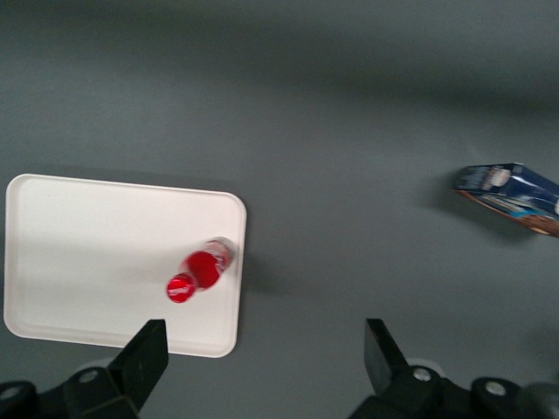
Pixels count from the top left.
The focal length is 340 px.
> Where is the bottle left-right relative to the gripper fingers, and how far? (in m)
Left 0.090 m
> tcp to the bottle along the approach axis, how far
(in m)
0.246 m
